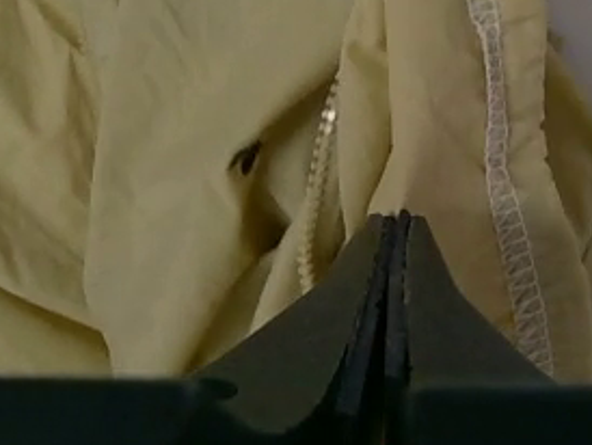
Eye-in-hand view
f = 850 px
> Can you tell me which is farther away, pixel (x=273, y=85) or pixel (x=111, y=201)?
Pixel (x=111, y=201)
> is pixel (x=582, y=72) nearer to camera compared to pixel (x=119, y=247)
Yes
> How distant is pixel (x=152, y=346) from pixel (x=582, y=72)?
Approximately 177 mm
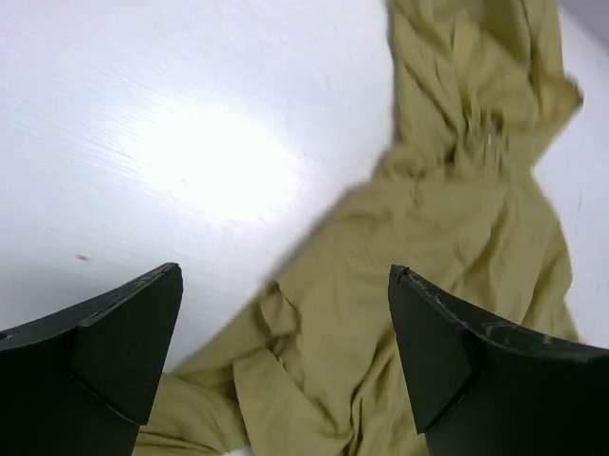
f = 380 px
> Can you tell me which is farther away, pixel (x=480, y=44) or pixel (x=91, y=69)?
Pixel (x=480, y=44)
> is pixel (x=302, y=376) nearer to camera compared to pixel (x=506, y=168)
Yes
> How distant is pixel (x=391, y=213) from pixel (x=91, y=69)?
Approximately 275 mm
